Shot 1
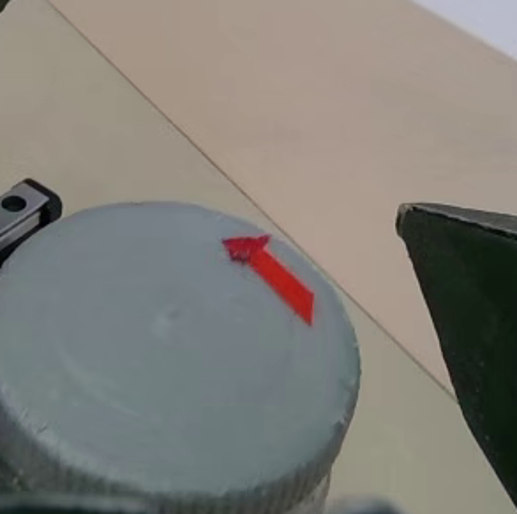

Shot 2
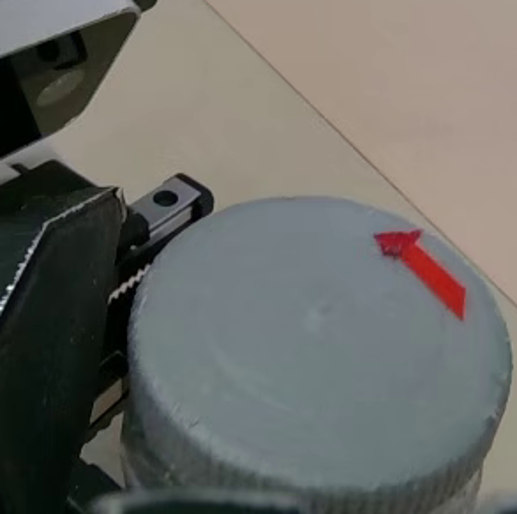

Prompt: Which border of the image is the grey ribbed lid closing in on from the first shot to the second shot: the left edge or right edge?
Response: Right edge.

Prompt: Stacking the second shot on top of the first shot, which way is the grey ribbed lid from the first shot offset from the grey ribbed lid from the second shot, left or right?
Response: Left.

